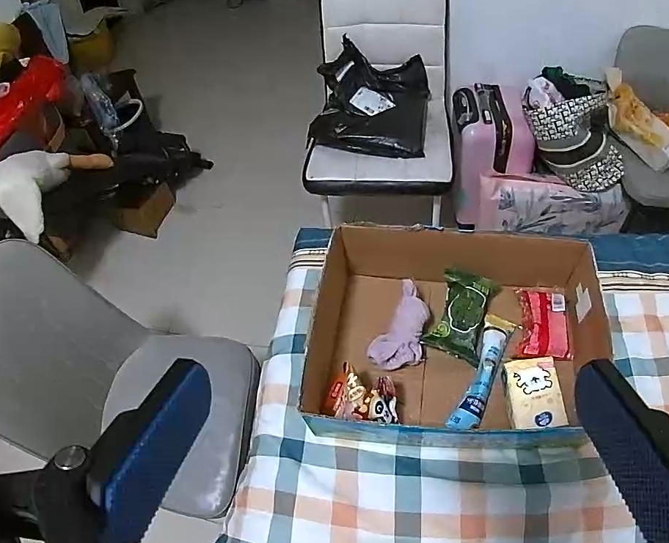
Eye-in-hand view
Guess how far the white chair near <383, 25> is from the lens.
A: 1.236 m
B: 2.487 m
C: 10.075 m
D: 5.006 m
Answer: A
Does the gap between the lens and the small orange snack bag near <361, 399> exceed 0.92 m?
A: No
B: Yes
Answer: A
what is distance of the grey chair near <93, 391> to the camera
A: 0.555 m
B: 1.390 m
C: 2.200 m
D: 0.878 m
Answer: D
Looking at this photo, is the pink suitcase near <496, 131> or the lilac soft cloth near <401, 336> farther from where the picture was taken?
A: the lilac soft cloth
B: the pink suitcase
Answer: B
